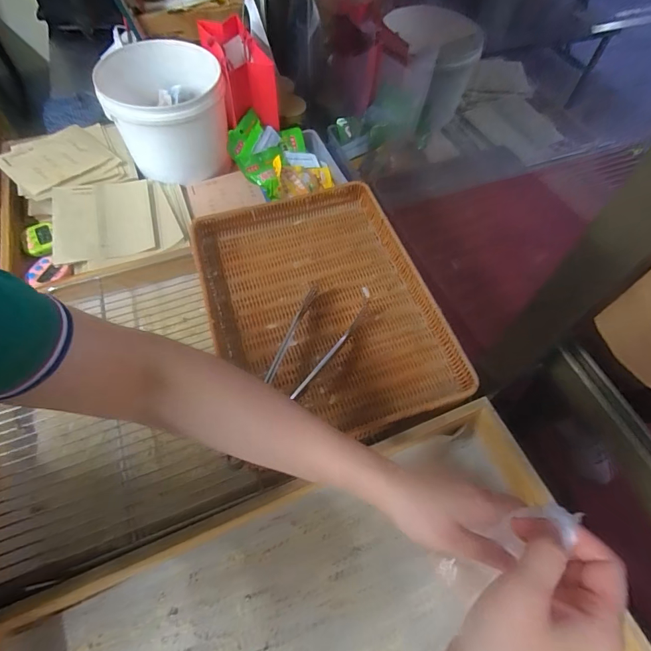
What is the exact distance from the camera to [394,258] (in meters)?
0.646

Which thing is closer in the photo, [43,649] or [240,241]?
[43,649]

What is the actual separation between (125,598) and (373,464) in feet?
1.147

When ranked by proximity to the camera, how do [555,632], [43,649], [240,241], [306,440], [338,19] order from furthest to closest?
[338,19], [240,241], [43,649], [306,440], [555,632]

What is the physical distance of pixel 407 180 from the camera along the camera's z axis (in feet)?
2.438

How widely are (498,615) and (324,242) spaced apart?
0.551 metres

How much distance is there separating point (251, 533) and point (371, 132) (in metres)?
0.775

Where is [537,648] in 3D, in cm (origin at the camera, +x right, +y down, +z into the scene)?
(10.8, 16.4, 20.1)

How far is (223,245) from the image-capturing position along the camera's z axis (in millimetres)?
662

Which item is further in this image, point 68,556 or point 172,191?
point 172,191

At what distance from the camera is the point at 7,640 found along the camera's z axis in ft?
1.399

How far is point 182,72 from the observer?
791 mm

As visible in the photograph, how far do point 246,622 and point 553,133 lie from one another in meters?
1.080

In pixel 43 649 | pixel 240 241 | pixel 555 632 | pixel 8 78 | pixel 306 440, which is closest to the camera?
pixel 555 632

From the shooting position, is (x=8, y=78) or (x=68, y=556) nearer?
(x=68, y=556)

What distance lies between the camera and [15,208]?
2.514 ft

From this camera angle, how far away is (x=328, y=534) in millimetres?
491

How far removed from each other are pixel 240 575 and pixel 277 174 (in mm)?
629

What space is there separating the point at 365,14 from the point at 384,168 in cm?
45.7

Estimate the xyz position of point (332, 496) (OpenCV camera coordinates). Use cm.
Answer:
(1.0, 22.1, 51.3)

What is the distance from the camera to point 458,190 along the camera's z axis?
71.8 cm

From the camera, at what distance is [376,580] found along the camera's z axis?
468 millimetres

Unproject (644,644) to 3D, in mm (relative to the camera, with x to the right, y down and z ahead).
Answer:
(311, 311, 384)
